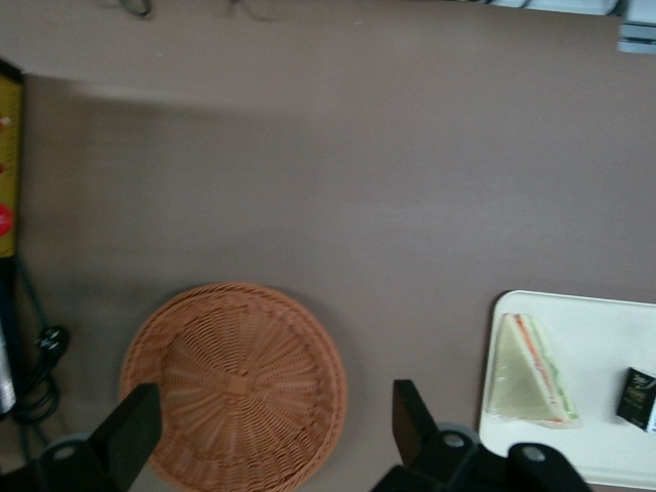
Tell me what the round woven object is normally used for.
Holding bread, fruit or small items
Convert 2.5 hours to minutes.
150 minutes
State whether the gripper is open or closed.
Open
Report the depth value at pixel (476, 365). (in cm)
Around 57 cm.
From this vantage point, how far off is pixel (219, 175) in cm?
Around 56 cm.
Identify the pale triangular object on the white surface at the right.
It is a wedge-shaped sandwich.
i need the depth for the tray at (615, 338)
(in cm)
Around 56 cm.
